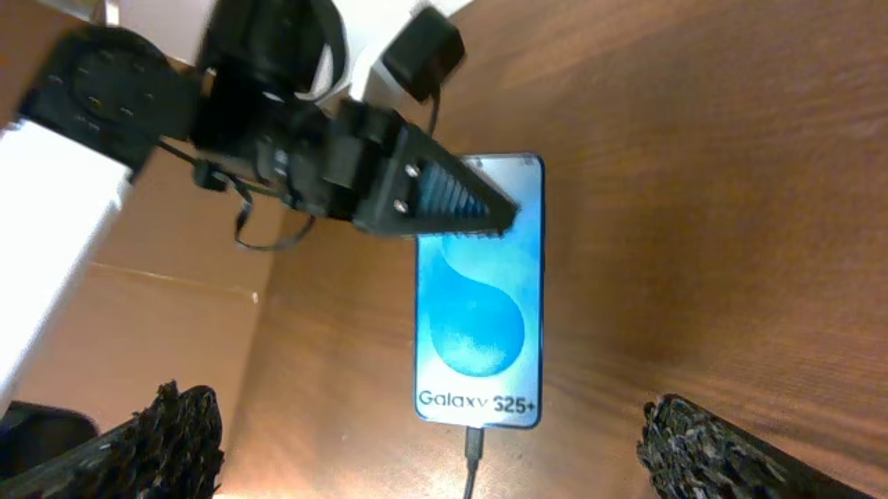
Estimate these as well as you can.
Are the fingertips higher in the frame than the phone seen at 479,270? No.
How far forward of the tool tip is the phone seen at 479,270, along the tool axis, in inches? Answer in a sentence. Looking down the gripper's axis, the fingertips are behind the phone seen at 479,270 by 6.3 in.
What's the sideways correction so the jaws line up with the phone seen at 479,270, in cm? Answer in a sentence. Compared with the fingertips, the phone seen at 479,270 sits off to the side by 2.2 cm to the right.
